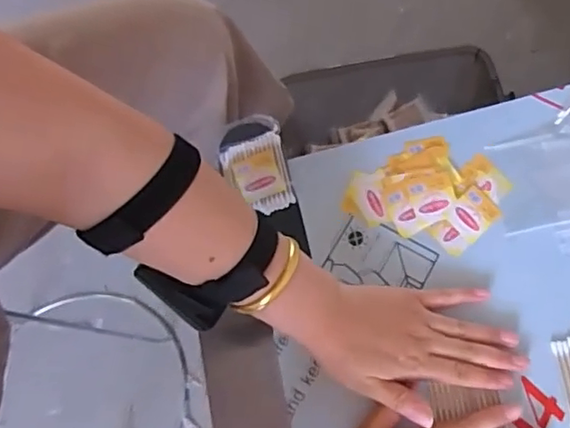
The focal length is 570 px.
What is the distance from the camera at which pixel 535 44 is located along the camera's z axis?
3.312ft

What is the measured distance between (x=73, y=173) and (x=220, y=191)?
9.4 cm

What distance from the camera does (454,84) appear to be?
903 millimetres

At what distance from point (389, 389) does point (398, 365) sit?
1.9 cm

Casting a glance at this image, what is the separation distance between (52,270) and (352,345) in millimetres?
779

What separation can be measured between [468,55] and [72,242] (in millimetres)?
746

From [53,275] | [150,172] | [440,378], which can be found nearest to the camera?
[150,172]

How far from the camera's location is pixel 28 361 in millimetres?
1013

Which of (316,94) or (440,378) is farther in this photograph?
(316,94)

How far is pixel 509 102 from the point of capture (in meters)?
0.524

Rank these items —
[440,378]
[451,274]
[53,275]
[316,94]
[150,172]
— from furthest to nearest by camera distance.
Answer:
1. [53,275]
2. [316,94]
3. [451,274]
4. [440,378]
5. [150,172]

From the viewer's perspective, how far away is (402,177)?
52.5cm

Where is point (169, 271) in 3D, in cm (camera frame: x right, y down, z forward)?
(-7.2, 3.8, 41.5)

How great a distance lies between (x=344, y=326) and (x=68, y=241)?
76.8 centimetres

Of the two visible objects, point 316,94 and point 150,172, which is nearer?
point 150,172

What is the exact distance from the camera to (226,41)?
61.1 centimetres

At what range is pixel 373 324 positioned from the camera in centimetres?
45.2

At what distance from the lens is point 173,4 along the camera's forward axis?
58.1cm

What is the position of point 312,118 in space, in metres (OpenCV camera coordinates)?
(0.054, -0.162, 0.969)

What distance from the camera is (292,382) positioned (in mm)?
493

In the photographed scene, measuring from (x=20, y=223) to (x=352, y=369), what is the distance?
37.2cm

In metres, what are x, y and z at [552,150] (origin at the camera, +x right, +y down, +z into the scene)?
(0.255, -0.061, 0.496)

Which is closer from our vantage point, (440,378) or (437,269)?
(440,378)
